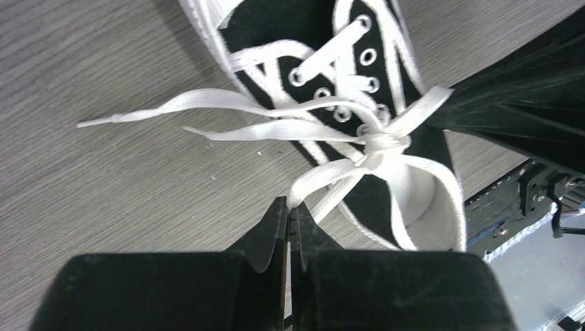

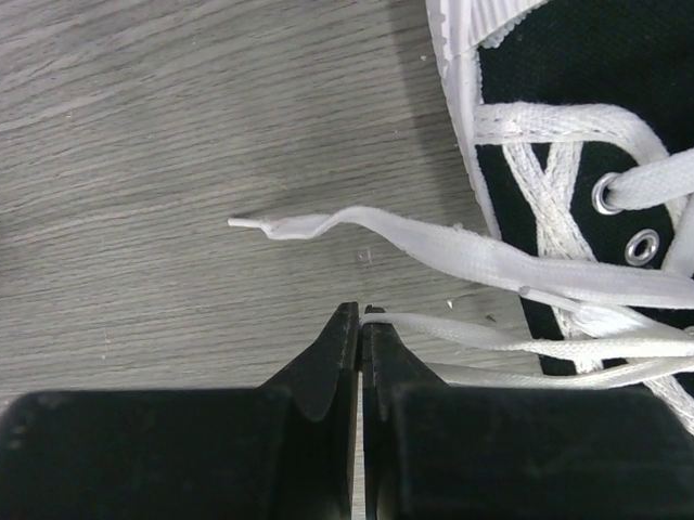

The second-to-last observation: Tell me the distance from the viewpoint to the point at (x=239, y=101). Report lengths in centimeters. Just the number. 15.8
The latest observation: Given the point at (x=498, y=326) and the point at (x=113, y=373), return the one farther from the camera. point at (x=113, y=373)
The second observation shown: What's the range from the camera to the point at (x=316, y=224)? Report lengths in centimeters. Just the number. 15.2
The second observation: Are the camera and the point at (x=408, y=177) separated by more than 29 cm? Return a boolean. false
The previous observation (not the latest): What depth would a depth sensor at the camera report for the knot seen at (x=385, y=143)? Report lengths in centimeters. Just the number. 13.6
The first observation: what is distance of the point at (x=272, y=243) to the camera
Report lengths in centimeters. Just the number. 8.8
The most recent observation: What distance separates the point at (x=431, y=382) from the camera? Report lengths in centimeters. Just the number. 8.7
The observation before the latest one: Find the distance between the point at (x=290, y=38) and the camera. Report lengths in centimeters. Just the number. 13.6
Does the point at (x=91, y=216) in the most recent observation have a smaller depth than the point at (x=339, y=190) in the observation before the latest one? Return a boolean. false
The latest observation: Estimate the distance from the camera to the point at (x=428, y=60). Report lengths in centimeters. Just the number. 12.8
